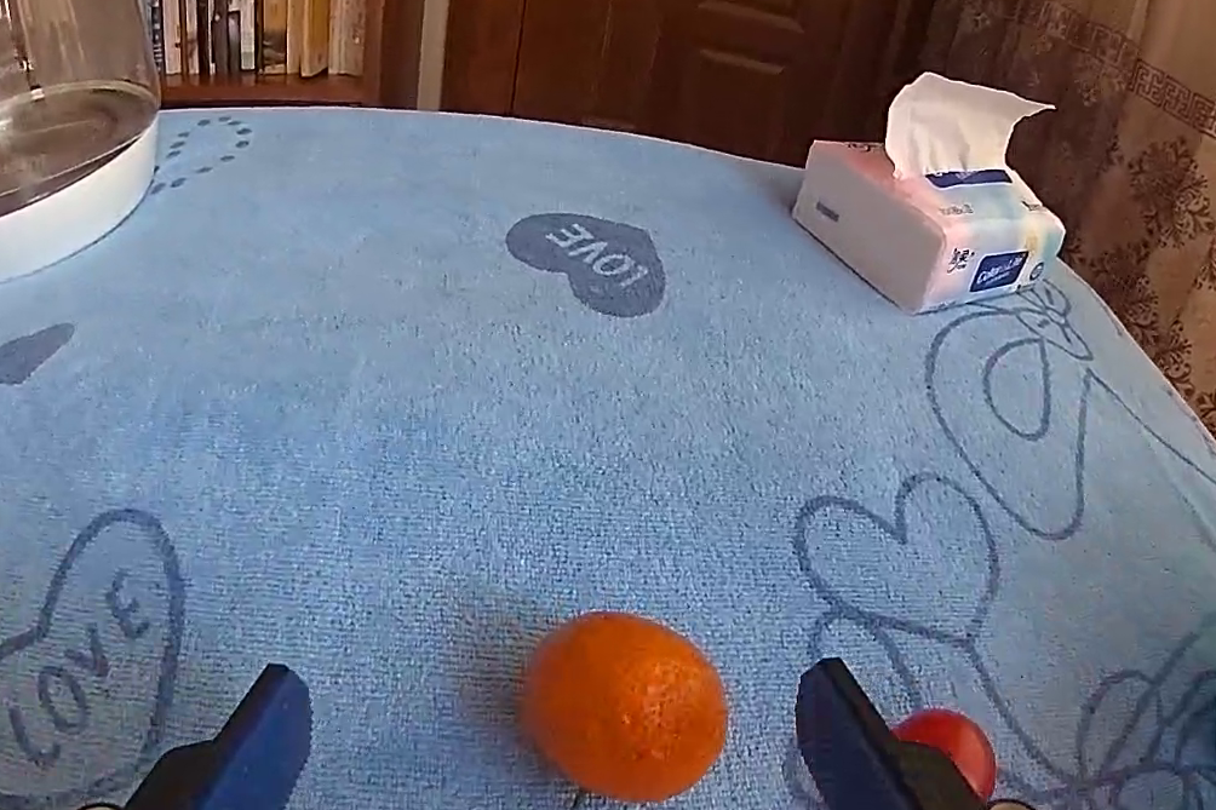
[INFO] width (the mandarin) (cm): 4.0
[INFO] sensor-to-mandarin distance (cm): 12.4
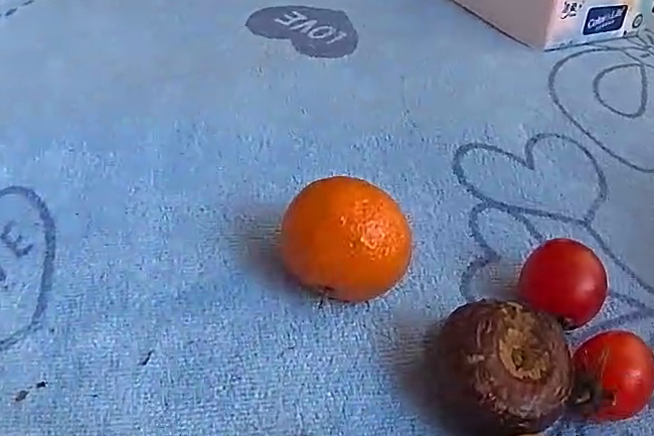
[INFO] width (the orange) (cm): 4.0
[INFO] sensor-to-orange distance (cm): 17.4
